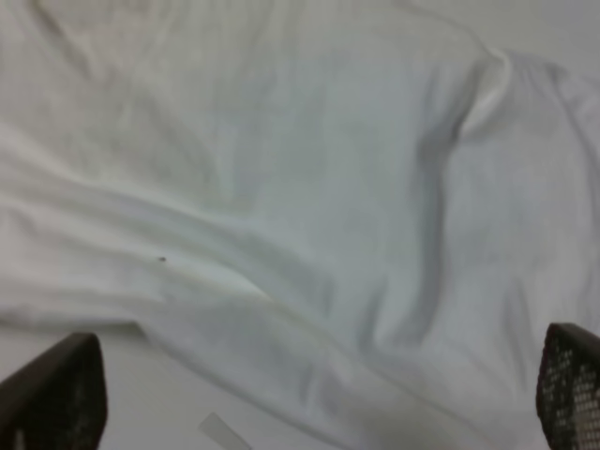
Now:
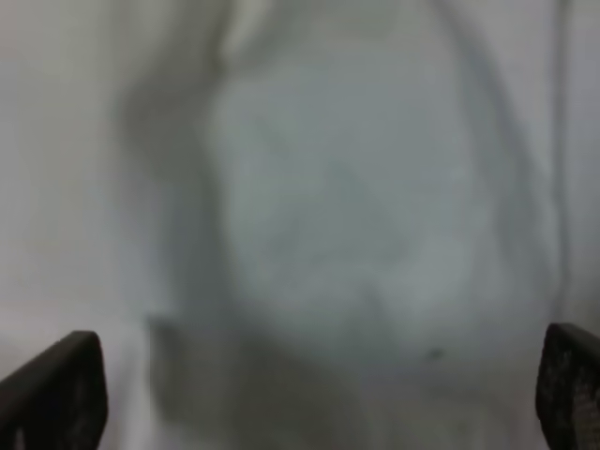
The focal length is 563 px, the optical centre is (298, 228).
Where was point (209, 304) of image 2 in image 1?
[420, 267]
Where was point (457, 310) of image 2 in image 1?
[579, 310]
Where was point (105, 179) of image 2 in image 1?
[380, 178]
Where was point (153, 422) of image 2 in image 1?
[364, 336]
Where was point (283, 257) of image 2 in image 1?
[473, 249]
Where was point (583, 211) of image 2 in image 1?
out of view
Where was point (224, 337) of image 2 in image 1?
[424, 290]
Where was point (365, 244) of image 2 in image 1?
[527, 252]
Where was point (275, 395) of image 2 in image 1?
[446, 338]
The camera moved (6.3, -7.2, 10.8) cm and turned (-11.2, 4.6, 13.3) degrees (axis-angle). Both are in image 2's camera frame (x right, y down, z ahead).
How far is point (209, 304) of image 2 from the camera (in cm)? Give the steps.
Match in image 1: (420, 267)
Lens distortion: small
With the camera's turn undone = (420, 267) rotated by (11.2, -4.6, -13.3) degrees = (368, 134)
Parallax in y = 134 - 304 = -170 px
Pixels from centre = 134 - 228 = -94 px
Depth = (focal length · move down - pixels from centre · move ahead) / parallax = (563 · (-7.2) - (-94) · 10.8) / (-170) = (-4053.6 - (-1015.2)) / (-170) = -3038.4 / (-170) = 17.9 cm
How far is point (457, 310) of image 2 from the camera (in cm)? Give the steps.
Match in image 1: (579, 310)
Lens distortion: small
With the camera's turn undone = (579, 310) rotated by (11.2, -4.6, -13.3) degrees = (524, 140)
Parallax in y = 140 - 310 = -170 px
Pixels from centre = 140 - 228 = -88 px
Depth = (focal length · move down - pixels from centre · move ahead) / parallax = (563 · (-7.2) - (-88) · 10.8) / (-170) = (-4053.6 - (-950.4)) / (-170) = -3103.2 / (-170) = 18.3 cm
